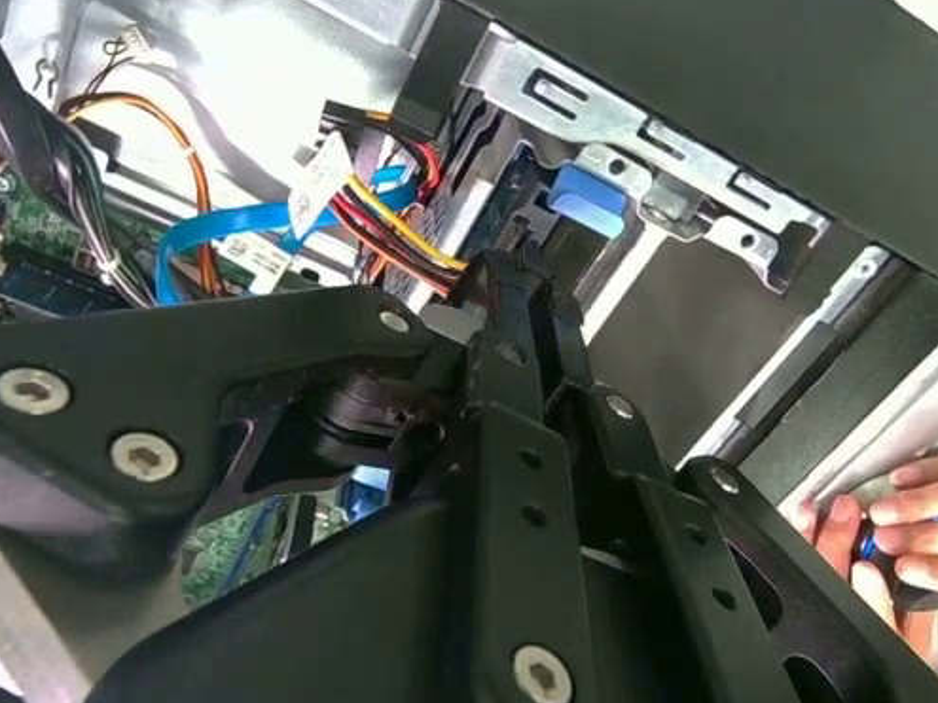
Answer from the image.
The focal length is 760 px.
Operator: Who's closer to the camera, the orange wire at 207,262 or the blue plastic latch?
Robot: The blue plastic latch
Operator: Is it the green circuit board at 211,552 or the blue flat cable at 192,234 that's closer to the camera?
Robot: The blue flat cable
